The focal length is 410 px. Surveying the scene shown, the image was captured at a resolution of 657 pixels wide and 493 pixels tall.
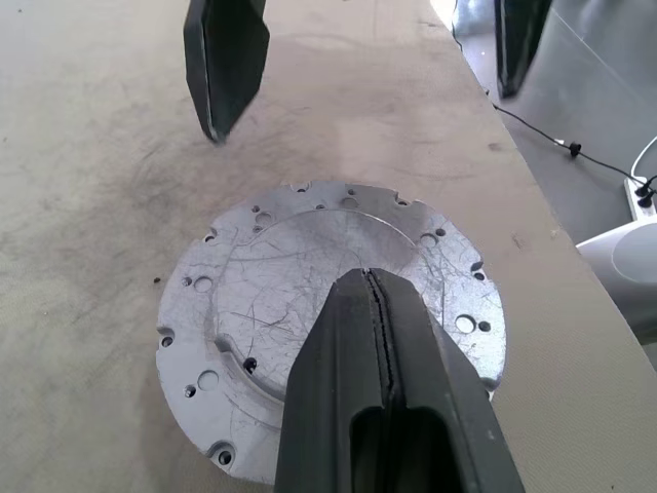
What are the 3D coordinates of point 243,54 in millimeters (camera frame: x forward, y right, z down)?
(124, -26, -59)

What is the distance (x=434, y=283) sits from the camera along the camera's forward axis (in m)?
0.111

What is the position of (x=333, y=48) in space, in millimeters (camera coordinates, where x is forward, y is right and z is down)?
(244, 2, -121)

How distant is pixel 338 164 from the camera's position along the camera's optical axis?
0.187 metres

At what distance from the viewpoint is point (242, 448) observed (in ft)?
0.289

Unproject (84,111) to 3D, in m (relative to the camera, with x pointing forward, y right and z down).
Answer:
(0.211, -0.130, -0.072)

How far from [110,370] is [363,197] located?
10.1cm

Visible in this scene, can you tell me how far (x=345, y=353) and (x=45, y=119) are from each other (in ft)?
0.734

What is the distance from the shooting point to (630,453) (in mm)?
117

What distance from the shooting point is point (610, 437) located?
0.120 meters

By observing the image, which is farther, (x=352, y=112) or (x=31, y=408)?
(x=352, y=112)

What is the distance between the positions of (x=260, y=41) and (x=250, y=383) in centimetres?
10.6

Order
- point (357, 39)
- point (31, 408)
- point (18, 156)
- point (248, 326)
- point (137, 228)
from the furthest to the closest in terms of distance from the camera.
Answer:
point (357, 39)
point (18, 156)
point (137, 228)
point (31, 408)
point (248, 326)

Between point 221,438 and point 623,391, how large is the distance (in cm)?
12.4

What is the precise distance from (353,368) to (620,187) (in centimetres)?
136.6

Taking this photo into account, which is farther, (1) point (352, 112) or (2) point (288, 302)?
(1) point (352, 112)

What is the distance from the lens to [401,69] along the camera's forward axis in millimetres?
232

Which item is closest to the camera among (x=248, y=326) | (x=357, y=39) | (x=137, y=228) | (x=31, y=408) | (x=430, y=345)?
(x=430, y=345)

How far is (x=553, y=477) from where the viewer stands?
0.373 ft

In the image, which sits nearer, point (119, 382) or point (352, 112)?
point (119, 382)

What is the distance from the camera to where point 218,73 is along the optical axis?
0.113m

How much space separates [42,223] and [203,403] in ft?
0.418

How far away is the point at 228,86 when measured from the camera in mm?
118
